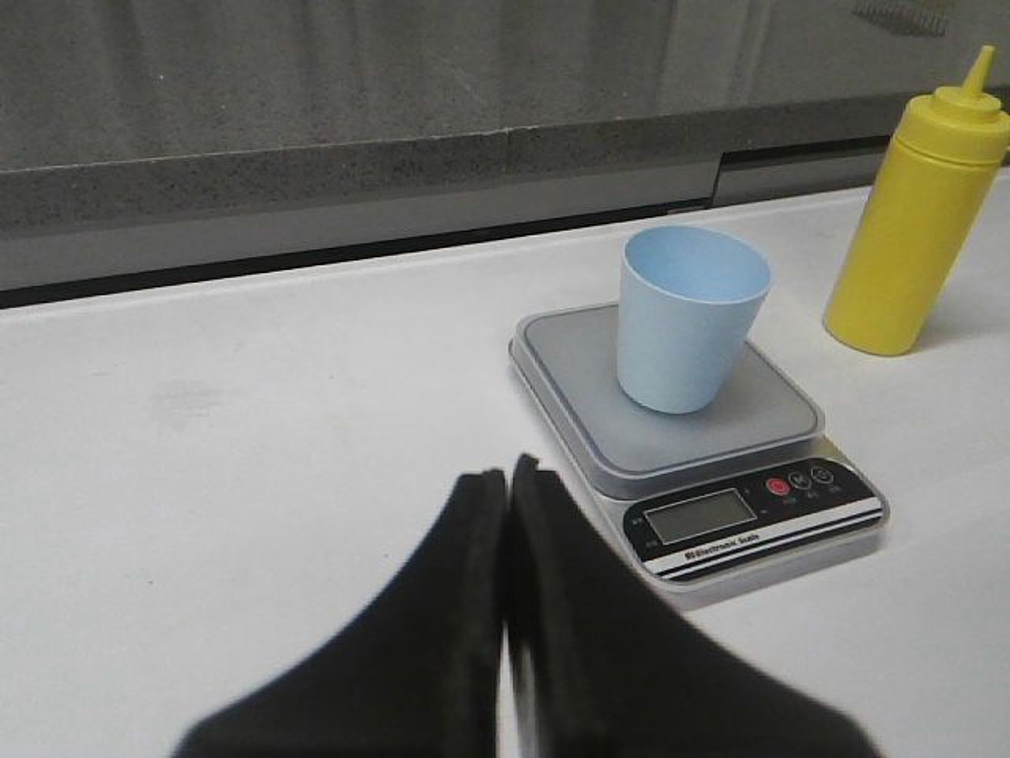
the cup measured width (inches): 2.6
